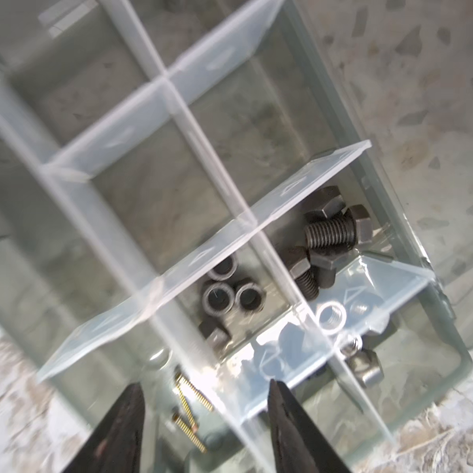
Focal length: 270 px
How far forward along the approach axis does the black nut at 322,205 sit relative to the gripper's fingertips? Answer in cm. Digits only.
9.1
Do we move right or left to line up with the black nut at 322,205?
right
